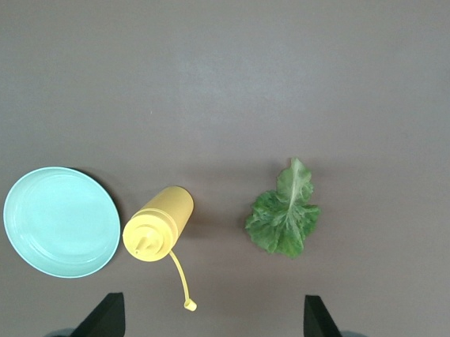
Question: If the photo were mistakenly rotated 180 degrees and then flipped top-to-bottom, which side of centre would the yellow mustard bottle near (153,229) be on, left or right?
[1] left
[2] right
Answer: [2] right

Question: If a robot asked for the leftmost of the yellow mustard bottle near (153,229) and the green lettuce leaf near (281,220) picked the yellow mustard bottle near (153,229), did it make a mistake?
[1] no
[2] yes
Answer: [1] no

